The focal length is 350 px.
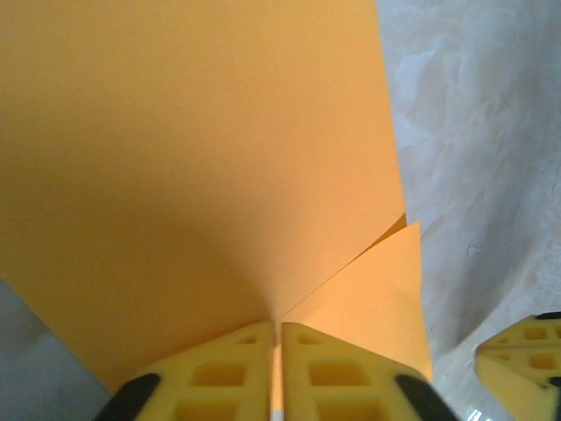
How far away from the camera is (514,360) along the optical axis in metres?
0.155

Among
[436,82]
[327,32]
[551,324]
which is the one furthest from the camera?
[551,324]

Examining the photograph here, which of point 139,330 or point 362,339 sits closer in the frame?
point 139,330

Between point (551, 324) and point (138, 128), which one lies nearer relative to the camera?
point (138, 128)

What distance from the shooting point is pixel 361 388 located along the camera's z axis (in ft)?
0.198

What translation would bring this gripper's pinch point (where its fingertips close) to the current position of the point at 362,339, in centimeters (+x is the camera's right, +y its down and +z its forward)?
(3.1, 1.2, 3.1)

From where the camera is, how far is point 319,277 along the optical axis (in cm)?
10.3

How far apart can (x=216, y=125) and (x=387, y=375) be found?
60 mm

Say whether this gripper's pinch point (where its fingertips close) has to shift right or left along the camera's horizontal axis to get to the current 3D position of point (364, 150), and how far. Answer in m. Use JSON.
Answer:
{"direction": "right", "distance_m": 0.026}

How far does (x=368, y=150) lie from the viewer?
10.4 centimetres

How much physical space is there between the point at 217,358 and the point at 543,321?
17.7 centimetres

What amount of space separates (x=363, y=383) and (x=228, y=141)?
2.23 inches

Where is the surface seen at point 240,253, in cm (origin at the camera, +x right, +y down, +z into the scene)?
(-0.8, 1.0, 8.4)

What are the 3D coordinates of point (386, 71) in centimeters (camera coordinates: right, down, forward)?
(3.3, -4.2, 10.2)

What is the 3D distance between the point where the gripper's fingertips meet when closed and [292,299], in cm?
1.2

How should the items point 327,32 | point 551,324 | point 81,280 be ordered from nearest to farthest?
point 81,280, point 327,32, point 551,324

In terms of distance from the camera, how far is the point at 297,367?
0.221ft

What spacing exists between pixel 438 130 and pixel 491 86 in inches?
1.72

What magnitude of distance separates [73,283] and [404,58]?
0.353 ft

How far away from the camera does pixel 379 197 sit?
0.371 feet

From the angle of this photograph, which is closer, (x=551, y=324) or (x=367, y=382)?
(x=367, y=382)

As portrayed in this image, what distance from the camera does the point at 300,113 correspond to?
3.37 inches

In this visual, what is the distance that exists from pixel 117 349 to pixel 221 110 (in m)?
0.054

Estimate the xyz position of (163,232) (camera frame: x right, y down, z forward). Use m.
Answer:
(-0.023, 0.004, 0.071)

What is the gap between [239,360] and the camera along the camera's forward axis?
7.1 cm

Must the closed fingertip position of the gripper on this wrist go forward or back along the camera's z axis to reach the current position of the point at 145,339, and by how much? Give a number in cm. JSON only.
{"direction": "back", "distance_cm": 2.0}

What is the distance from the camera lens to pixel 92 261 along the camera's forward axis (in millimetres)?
64
